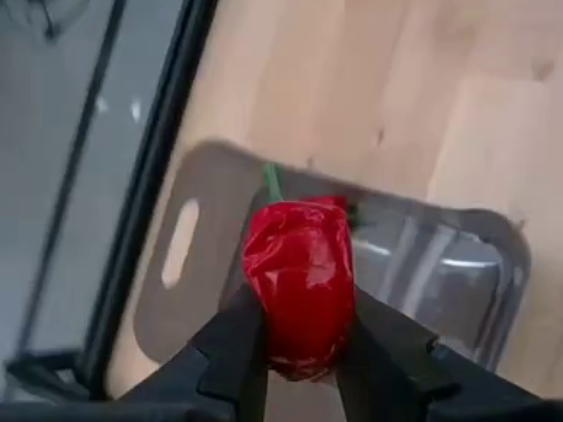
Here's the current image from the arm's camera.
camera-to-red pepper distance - 86 mm.
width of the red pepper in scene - 18 mm.
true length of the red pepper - 33 mm.
